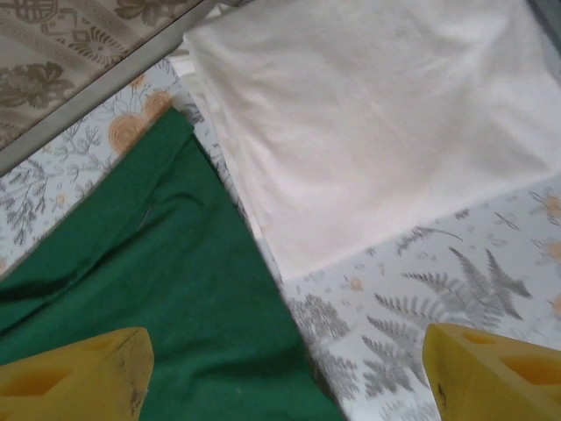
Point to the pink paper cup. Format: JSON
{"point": null}
How far off is the folded cream-white t-shirt at (x=367, y=113) from whoever took this picture in inches? Format: JSON
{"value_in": 10.2}
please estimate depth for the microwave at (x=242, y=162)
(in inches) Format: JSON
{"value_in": null}
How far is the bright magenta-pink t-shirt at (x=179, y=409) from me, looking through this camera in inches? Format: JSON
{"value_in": null}
I'd like the distance from the camera to the surface at (x=158, y=146). (in inches) Format: JSON
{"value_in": 12.0}
